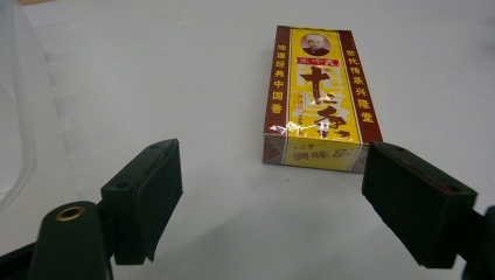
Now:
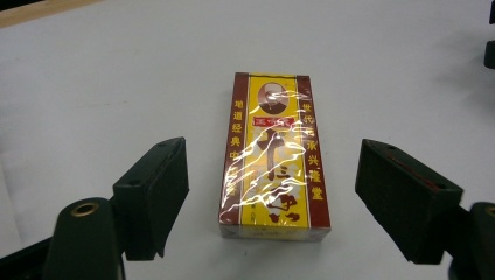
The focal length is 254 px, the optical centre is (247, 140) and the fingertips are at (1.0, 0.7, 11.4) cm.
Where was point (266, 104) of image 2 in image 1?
[309, 48]
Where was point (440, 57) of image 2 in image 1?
[482, 30]
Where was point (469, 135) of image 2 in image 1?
out of view
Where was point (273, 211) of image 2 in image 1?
[322, 128]
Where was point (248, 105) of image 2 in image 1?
[290, 48]
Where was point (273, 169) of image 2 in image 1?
[319, 96]
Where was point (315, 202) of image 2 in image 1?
[366, 124]
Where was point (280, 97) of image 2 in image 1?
[323, 44]
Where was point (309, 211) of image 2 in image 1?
[360, 130]
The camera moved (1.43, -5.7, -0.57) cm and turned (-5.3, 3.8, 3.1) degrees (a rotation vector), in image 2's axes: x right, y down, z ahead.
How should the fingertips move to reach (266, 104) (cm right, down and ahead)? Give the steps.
Match in image 1: (309, 48)
Lens distortion: small
Without the rotation = (309, 48) rotated by (5.3, -3.8, -3.1) degrees = (288, 19)
Shift in y = 19 - 104 = -85 px
Pixels from centre = 19 - 140 = -121 px
Depth = (focal length × move down - pixels from centre × move ahead) / shift = (254 × (-5.7) - (-121) × (-0.57)) / (-85) = (-1447.8 - 68.97) / (-85) = -1516.77 / (-85) = 17.8 cm
Right of the camera = (x - centre x) × depth / focal length = (266 - 247) × 17.8 / 254 = 1.3 cm
Down from the camera = (y - centre y) × depth / focal length = (104 - 140) × 17.8 / 254 = -2.5 cm
Offset = (right, down, depth) - fingertips = (1.3, -2.5, 17.8) - (1.0, 0.7, 11.4) = (0.3, -3.2, 6.4) cm
Between the fingers? no
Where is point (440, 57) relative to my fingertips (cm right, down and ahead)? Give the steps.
Match in image 1: (482, 30)
Lens distortion: small
Without the rotation = (482, 30) rotated by (5.3, -3.8, -3.1) degrees = (456, -4)
Shift in y = -4 - 57 = -61 px
Pixels from centre = -4 - 140 = -144 px
Depth = (focal length × move down - pixels from centre × move ahead) / shift = (254 × (-5.7) - (-144) × (-0.57)) / (-61) = (-1447.8 - 82.08) / (-61) = -1529.88 / (-61) = 25.1 cm
Right of the camera ≈ 19.3 cm
Down from the camera ≈ -8.3 cm
Offset = (right, down, depth) - fingertips = (19.3, -8.3, 25.1) - (1.0, 0.7, 11.4) = (18.3, -9.0, 13.7) cm
Between the fingers? no
